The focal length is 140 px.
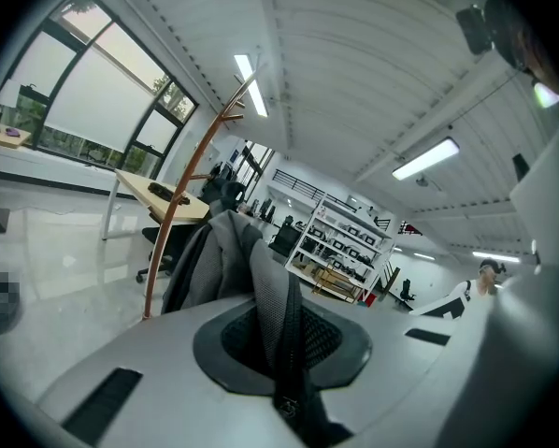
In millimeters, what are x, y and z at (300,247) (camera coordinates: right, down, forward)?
(427, 474, 2817)

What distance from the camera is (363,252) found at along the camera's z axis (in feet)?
9.114

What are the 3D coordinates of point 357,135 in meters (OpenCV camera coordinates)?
(1.216, -1.368, 1.813)

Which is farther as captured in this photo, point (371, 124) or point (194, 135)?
point (194, 135)

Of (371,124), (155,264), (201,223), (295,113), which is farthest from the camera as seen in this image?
(295,113)

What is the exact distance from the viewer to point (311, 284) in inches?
106.85

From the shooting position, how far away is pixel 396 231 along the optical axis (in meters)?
2.776

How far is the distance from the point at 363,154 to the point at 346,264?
7.502 ft

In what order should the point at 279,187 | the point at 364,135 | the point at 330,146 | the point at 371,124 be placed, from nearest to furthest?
the point at 371,124 < the point at 364,135 < the point at 330,146 < the point at 279,187

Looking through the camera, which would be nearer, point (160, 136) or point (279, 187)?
point (160, 136)

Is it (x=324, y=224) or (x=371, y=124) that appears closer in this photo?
(x=371, y=124)

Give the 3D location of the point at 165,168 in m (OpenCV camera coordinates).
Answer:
(-2.400, -1.174, 2.364)

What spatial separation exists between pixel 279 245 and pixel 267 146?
2449 millimetres

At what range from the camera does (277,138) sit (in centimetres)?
318.6

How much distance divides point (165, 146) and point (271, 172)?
3.373 m

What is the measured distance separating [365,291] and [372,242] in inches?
41.96

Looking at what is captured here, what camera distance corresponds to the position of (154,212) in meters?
0.678

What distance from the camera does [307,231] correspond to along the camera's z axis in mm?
2602

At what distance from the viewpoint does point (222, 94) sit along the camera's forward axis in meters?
2.154

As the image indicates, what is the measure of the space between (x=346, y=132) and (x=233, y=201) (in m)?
2.112

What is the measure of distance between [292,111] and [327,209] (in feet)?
6.263

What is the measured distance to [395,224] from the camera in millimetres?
2794

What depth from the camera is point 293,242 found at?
2.994m
